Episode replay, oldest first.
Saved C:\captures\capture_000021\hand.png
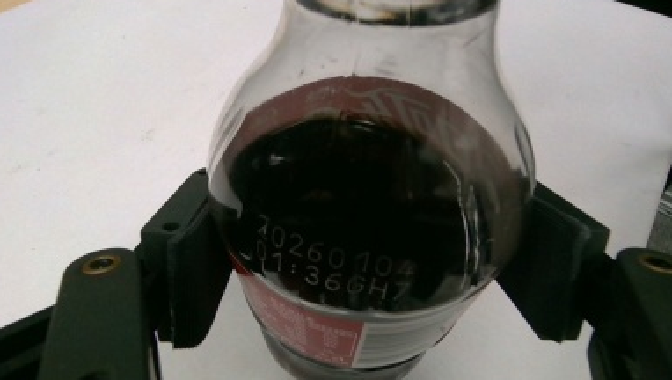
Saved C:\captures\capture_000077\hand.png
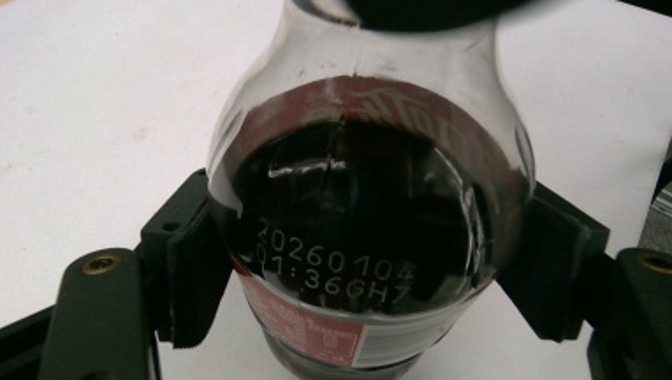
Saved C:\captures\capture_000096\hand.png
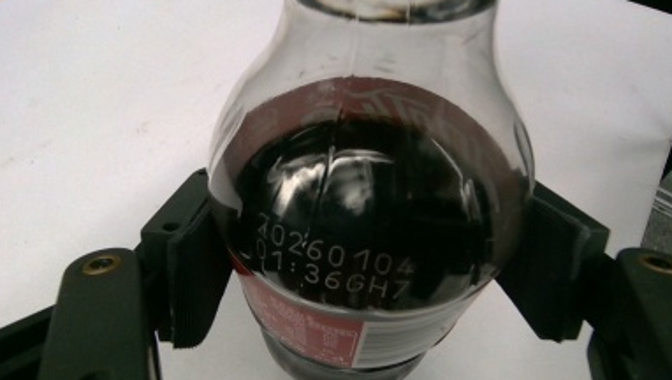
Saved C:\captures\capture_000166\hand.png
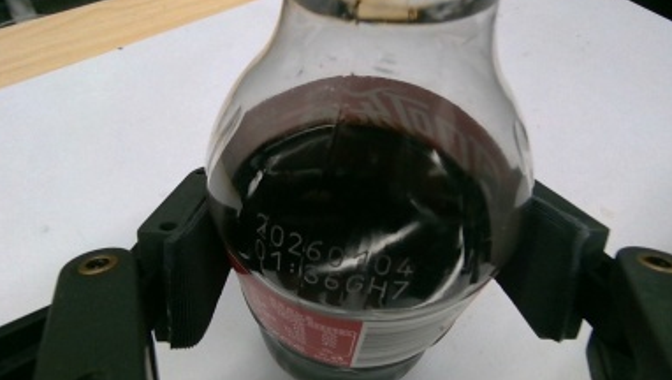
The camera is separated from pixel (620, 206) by 21.3 cm.
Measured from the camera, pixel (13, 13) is 111.2 cm away.
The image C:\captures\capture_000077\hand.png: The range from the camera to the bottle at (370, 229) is 6.8 cm.
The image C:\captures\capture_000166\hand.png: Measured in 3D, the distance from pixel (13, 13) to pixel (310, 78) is 150.8 cm.
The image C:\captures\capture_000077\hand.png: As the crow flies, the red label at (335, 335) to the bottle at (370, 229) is 2.7 cm.
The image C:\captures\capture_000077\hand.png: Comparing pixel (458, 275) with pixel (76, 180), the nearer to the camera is pixel (458, 275).
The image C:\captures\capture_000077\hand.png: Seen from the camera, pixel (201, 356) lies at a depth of 17.1 cm.
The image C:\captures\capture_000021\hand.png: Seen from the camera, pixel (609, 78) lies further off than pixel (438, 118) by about 23.4 cm.
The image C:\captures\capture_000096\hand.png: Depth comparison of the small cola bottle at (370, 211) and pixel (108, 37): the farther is pixel (108, 37).
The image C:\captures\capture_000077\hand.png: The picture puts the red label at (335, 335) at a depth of 8.0 cm.
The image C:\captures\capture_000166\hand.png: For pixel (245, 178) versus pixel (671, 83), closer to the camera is pixel (245, 178).
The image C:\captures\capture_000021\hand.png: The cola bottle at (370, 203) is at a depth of 6.8 cm.
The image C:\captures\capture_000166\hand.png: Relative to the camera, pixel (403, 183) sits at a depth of 6.8 cm.
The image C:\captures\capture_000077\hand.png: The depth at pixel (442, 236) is 7.0 cm.
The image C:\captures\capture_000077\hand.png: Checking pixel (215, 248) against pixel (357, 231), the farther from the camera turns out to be pixel (215, 248).
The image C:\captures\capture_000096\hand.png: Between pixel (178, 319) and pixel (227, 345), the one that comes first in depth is pixel (178, 319).
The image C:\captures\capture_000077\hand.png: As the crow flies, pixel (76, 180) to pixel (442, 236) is 22.9 cm.
